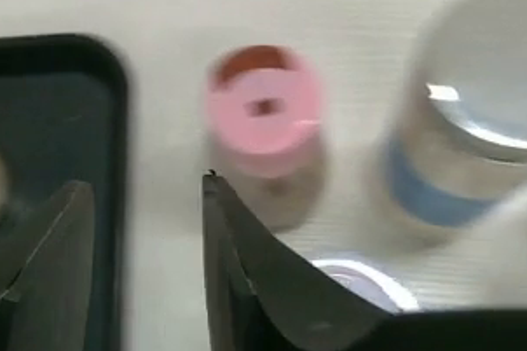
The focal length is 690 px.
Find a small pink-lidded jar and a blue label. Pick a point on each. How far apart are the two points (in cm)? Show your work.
Small pink-lidded jar: pixel (264, 91), depth: about 27.0 cm
Blue label: pixel (438, 208), depth: about 28.0 cm
Offset across the image: about 8.7 cm
Depth offset = 28.0 - 27.0 = 1.0 cm
Straight-line distance = sqrt(offset across the image^2 + depth offset^2) = sqrt(8.7^2 + 1.0^2) = 8.8 cm
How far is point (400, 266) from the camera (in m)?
0.34
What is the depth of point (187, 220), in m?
0.36
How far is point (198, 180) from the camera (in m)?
0.37
